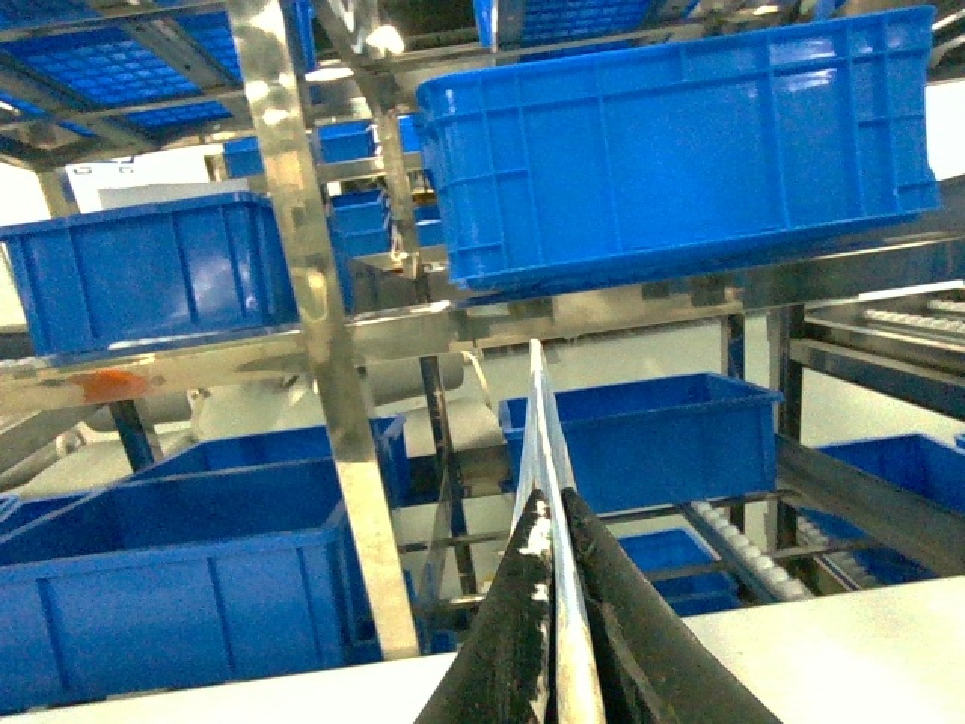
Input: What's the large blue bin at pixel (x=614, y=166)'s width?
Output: It's about 17.3 cm across.
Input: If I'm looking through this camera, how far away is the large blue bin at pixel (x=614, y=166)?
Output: Looks like 48.5 cm.
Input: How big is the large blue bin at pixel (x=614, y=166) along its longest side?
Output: Around 39.9 cm long.
